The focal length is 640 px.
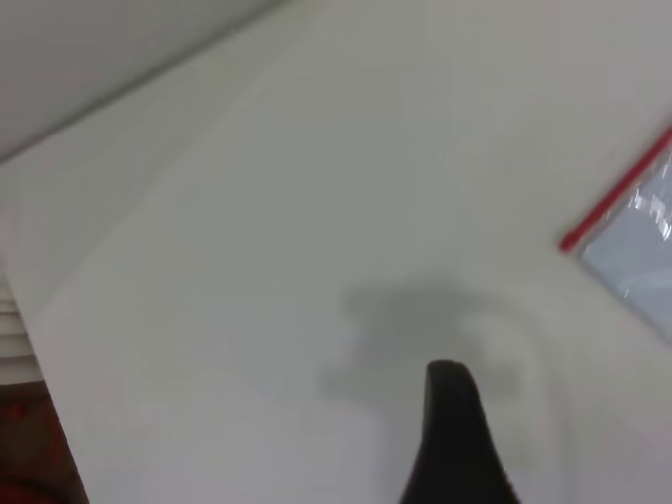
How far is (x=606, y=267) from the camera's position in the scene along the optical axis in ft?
1.82

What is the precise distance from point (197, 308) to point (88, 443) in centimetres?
16.4

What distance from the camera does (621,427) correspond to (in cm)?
54.1

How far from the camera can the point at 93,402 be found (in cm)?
61.6

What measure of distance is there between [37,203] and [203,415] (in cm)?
27.0

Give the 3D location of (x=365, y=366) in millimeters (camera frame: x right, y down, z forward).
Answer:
(21, 97, 579)

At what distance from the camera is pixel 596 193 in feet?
1.84

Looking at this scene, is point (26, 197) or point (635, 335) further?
point (26, 197)

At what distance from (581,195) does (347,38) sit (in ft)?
0.85

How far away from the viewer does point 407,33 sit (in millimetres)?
600

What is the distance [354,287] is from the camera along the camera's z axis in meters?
0.59

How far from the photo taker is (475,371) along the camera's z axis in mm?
564

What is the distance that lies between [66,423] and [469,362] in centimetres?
38.4

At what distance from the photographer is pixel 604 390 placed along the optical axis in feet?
1.79

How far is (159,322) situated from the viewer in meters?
0.61

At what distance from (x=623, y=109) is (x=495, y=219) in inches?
5.63

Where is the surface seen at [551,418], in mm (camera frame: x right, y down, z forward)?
(177, 135, 550)

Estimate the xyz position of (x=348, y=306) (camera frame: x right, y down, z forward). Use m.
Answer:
(0.005, 0.043, 0.587)

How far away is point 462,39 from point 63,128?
0.40 metres
